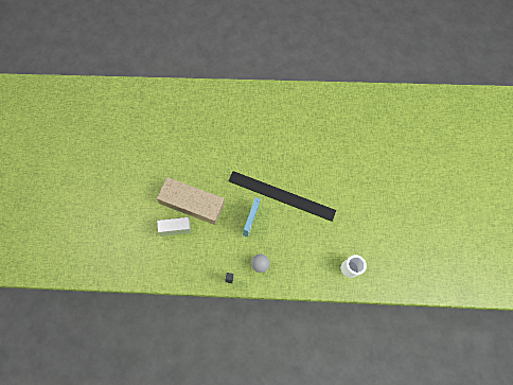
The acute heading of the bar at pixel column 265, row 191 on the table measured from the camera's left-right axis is 21°.
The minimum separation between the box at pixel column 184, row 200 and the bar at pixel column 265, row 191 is 5.4 cm.
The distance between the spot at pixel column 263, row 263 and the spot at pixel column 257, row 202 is 13.4 cm.
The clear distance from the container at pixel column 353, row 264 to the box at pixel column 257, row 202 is 21.3 cm.
